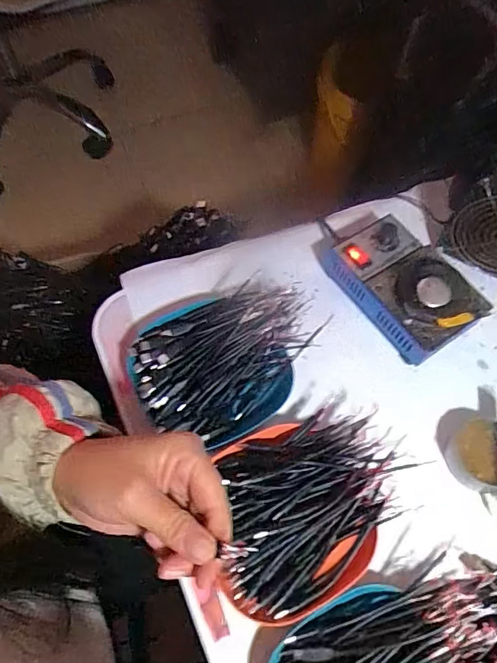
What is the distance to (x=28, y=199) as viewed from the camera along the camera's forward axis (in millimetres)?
1447

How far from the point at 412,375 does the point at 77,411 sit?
32.6 cm

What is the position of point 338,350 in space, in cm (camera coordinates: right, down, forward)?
(9.2, 1.9, 49.5)

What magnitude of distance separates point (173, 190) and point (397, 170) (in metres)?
0.642

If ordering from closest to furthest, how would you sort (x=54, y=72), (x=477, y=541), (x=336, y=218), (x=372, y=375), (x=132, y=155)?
(x=477, y=541) < (x=372, y=375) < (x=336, y=218) < (x=54, y=72) < (x=132, y=155)

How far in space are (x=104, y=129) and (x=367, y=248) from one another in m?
0.993

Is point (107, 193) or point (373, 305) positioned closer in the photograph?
point (373, 305)

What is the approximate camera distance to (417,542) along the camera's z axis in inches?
16.50

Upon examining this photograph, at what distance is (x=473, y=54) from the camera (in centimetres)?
59.6

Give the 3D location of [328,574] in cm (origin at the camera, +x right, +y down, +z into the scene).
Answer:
(6.3, 19.1, 38.1)

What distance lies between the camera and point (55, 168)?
1366mm

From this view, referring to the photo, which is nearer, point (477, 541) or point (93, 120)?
point (477, 541)

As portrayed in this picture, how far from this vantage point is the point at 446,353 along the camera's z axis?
19.80 inches

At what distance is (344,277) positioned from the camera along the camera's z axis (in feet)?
1.688

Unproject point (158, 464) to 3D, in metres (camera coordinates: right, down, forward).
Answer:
(-0.054, 0.079, 0.288)

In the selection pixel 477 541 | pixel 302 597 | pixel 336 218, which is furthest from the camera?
pixel 336 218

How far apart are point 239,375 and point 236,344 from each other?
2.9cm

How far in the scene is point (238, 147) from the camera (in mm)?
1401

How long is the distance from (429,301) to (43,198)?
1305 mm

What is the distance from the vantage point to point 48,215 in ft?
4.852

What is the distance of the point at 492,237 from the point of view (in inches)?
20.33

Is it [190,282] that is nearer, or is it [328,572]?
[328,572]

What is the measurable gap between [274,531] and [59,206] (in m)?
1.350
